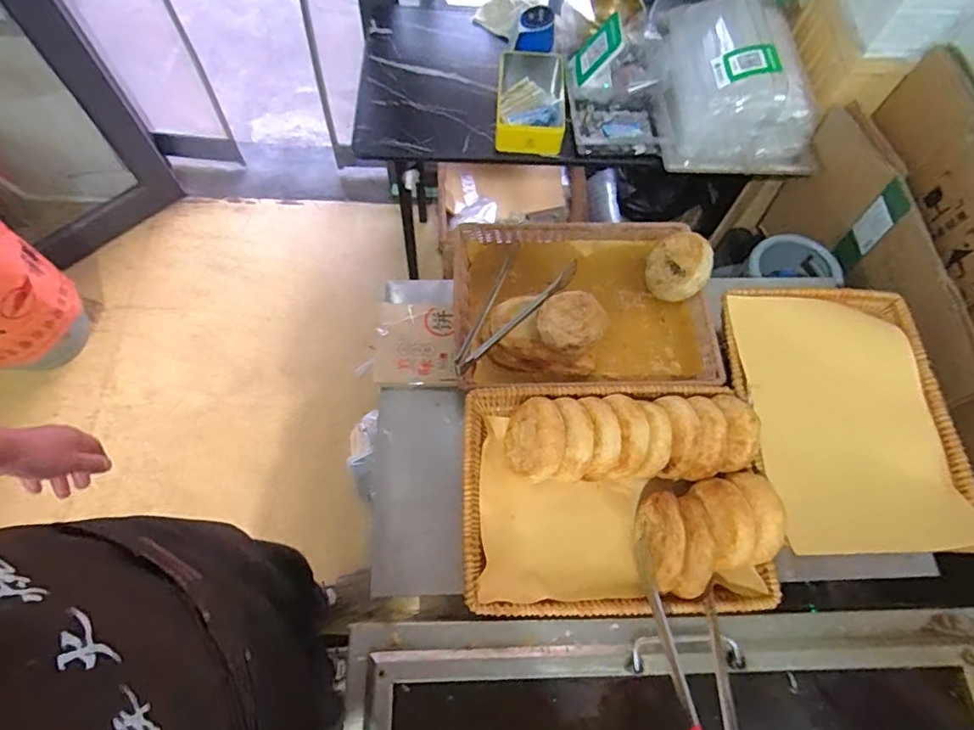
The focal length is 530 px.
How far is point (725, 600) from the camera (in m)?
0.634
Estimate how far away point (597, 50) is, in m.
1.084
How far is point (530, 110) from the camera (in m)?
1.098
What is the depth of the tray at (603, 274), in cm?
83.7
